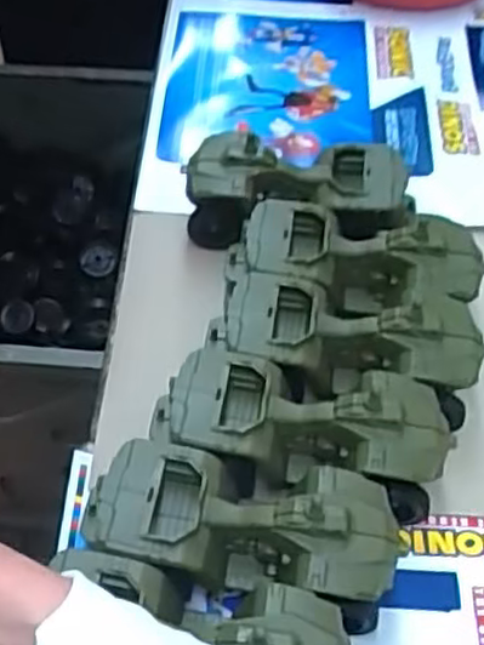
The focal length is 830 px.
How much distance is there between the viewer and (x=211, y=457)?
518 mm

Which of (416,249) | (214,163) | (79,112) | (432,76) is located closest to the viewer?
(416,249)

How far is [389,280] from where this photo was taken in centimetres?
64.4

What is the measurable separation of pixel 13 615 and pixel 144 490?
0.590 ft

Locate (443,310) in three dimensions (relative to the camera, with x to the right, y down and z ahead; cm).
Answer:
(13.9, -0.7, 59.4)

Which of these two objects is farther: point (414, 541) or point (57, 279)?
point (57, 279)

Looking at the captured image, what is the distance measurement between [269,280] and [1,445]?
0.365 m

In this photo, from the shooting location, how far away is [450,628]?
0.514 m

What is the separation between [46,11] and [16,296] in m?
0.344

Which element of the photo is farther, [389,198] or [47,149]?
[47,149]

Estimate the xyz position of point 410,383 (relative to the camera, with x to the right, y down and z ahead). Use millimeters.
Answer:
(111, 41, 560)

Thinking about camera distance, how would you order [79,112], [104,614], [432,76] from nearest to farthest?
[104,614] → [432,76] → [79,112]

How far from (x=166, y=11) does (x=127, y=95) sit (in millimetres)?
101

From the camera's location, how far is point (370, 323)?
1.913ft

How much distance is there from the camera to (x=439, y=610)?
1.708ft

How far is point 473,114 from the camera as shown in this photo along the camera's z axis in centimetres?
84.0

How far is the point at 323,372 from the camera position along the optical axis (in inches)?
23.03

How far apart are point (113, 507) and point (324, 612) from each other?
13.5cm

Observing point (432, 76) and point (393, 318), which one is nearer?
point (393, 318)

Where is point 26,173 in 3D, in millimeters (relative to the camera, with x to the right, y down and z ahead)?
(-274, -188, 1037)

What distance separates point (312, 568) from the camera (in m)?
0.466

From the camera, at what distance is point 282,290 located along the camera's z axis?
23.95 inches

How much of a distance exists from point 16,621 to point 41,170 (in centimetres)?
80.1
